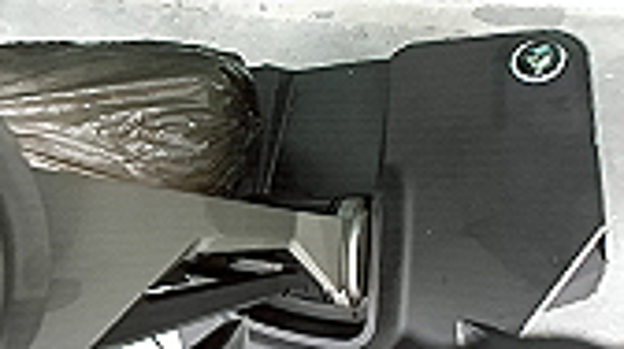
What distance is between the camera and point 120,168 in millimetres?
327

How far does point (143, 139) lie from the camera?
327 mm

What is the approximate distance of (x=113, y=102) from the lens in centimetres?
31.5

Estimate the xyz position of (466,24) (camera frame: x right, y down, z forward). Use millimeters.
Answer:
(315, -306, 681)

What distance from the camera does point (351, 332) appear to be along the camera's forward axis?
367mm

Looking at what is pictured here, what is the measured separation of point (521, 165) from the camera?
0.363 metres

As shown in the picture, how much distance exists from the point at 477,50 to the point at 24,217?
1.448 ft

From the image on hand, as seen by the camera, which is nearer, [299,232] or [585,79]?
[299,232]

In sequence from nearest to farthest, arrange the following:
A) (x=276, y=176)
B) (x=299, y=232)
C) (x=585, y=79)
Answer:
(x=299, y=232) → (x=585, y=79) → (x=276, y=176)

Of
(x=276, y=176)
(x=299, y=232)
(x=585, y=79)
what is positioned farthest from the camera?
(x=276, y=176)

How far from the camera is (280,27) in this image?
0.842m

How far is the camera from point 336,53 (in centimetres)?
78.9

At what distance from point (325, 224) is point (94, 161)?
8.98 inches

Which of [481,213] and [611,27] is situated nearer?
[481,213]

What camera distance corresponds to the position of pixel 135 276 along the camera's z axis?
0.149 metres

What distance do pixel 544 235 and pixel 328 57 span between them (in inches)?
23.51

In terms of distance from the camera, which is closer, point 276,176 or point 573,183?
point 573,183

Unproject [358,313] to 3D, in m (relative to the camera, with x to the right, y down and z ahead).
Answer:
(0.052, 0.155, 0.372)

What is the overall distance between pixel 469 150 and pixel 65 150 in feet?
1.372

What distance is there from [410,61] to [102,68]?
0.344 meters

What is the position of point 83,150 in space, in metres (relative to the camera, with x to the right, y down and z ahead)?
(-0.215, -0.023, 0.317)

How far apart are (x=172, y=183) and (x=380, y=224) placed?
227 millimetres

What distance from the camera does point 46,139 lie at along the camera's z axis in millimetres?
308
